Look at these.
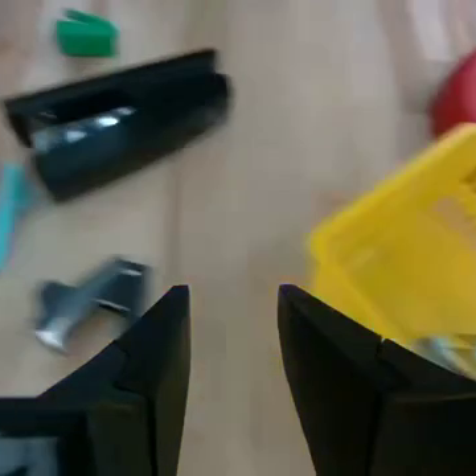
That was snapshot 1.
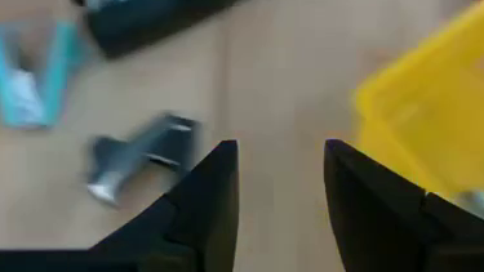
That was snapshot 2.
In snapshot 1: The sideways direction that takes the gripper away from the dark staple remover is right.
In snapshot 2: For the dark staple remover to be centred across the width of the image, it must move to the right.
